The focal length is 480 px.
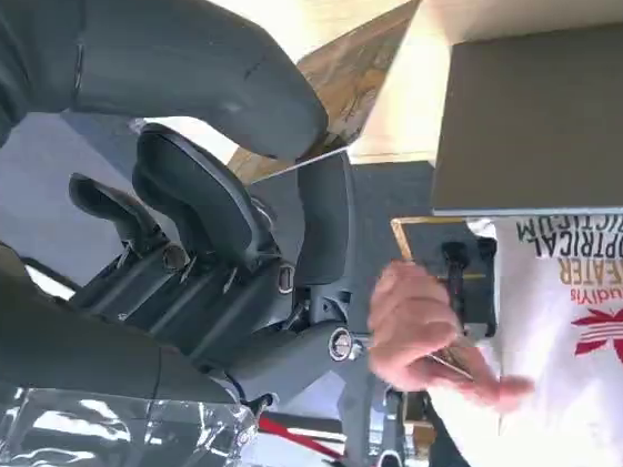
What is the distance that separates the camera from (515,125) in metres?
0.320

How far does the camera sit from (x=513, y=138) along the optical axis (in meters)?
0.309

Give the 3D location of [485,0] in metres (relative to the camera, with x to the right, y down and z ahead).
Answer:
(0.148, -0.198, 0.409)

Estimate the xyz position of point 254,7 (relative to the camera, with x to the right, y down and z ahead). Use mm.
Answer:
(-52, -208, 444)

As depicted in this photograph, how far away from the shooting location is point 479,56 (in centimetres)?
41.6

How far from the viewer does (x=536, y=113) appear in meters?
0.326

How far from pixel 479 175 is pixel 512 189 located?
0.023m

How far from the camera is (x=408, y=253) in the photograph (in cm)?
247.6

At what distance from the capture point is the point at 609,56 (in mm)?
364

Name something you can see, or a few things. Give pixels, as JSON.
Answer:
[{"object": "tan printed card", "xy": [349, 74]}]

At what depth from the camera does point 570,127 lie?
0.305 m

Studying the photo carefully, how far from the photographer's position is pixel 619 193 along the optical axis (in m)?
0.250

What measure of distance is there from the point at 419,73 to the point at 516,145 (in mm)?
213

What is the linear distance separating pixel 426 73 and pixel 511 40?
0.085 m

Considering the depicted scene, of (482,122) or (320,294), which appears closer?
(320,294)

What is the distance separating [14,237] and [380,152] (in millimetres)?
2666
